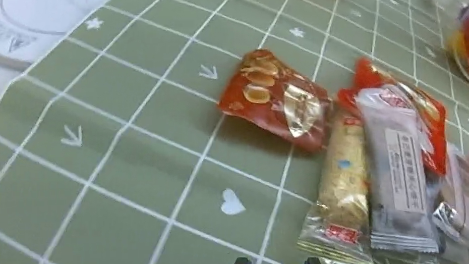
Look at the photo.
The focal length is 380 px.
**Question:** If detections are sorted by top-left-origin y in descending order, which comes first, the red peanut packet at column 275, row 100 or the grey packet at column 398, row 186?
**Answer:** The grey packet

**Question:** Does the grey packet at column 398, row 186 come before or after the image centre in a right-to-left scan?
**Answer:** Before

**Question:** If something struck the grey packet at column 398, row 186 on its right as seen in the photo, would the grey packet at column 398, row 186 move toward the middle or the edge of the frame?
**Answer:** The middle

